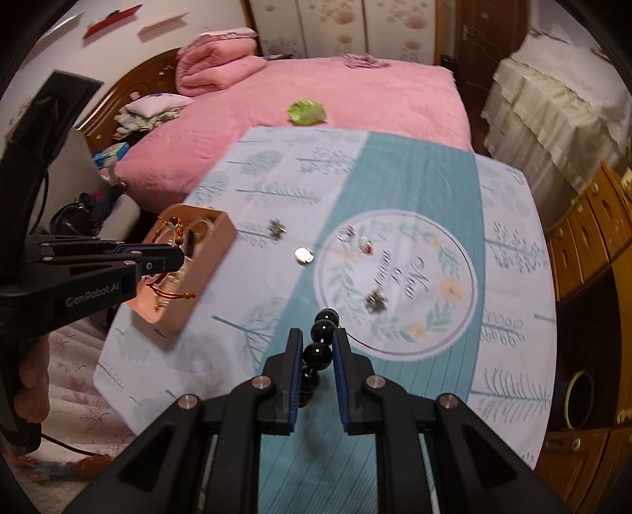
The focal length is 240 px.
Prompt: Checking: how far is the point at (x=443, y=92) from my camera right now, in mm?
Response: The camera is 833 mm from the point at (x=443, y=92).

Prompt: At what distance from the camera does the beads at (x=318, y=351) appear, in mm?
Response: Somewhere near 119 mm.

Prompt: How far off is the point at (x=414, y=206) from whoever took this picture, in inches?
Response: Around 12.9 in.

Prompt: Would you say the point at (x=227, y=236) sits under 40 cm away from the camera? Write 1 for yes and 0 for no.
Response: 1

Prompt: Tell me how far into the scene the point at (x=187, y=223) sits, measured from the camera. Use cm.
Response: Somewhere near 36.4 cm.

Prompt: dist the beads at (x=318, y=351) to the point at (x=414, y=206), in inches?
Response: About 11.3 in apart.

